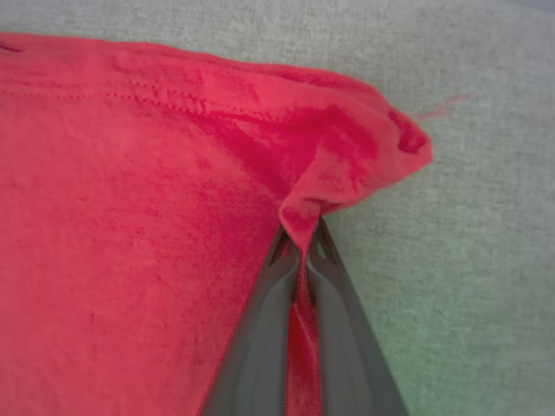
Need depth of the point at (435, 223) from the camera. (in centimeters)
10.1 cm.
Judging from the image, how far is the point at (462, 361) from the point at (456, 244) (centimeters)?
4.3 cm.
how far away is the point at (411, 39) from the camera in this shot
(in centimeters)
11.0 cm.
